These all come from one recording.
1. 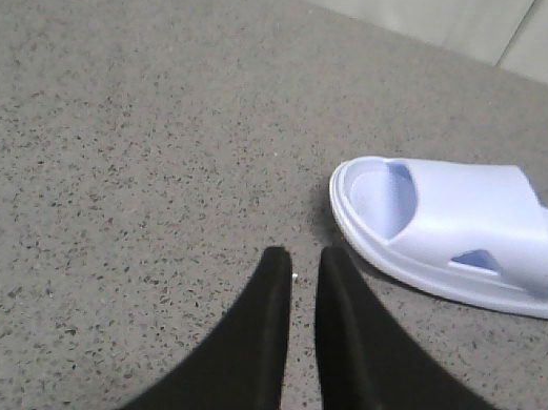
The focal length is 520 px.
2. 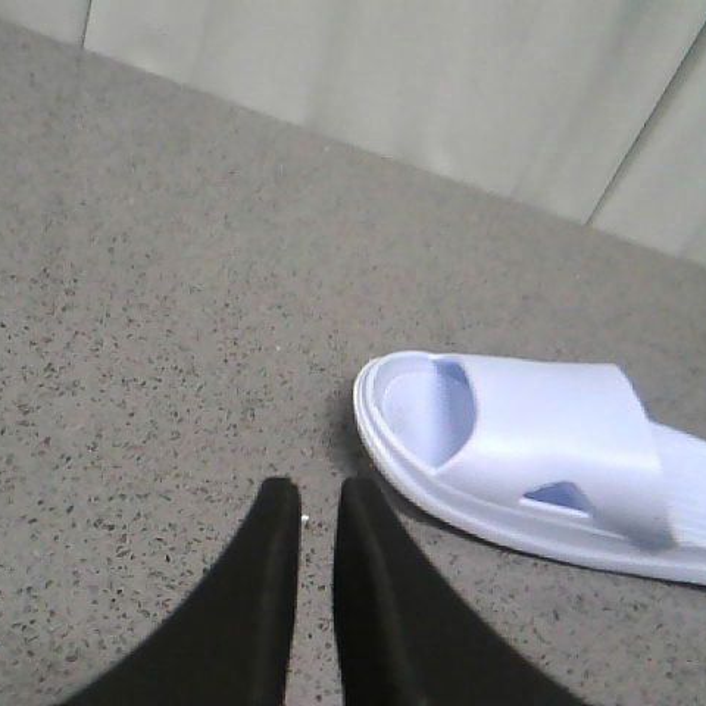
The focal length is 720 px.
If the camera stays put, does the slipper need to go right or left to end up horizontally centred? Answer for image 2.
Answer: Left
